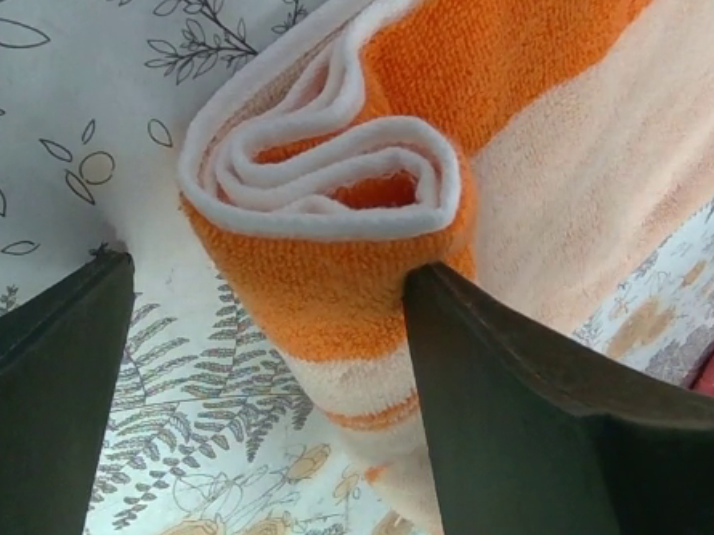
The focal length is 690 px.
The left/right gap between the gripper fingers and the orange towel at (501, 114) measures 5.7 cm to the right.
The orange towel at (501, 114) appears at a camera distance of 16.8 cm.
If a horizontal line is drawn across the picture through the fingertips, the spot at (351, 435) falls below it.
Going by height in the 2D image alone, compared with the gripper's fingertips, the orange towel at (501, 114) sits higher.
